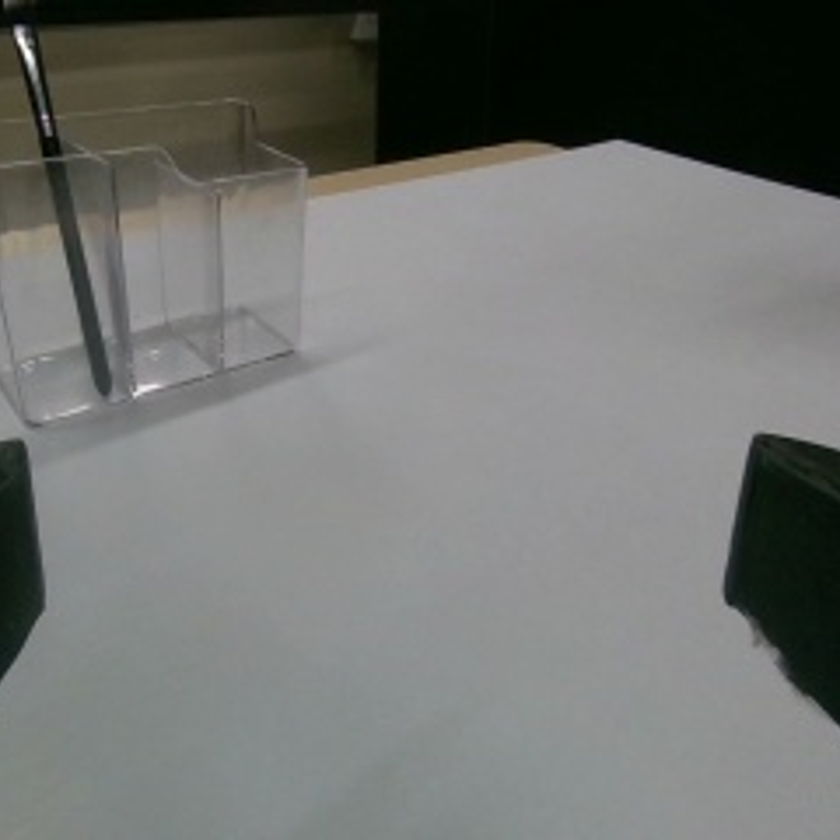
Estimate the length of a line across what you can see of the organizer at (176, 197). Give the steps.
Real size ≈ 11.5 cm
Edge pixels: (116, 115), (170, 386)
Apparent size = sqrt((170 - 116)^2 + (386 - 115)^2) = 276 px
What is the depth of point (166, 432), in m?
0.30
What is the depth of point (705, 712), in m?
0.20
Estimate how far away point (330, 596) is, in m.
0.23
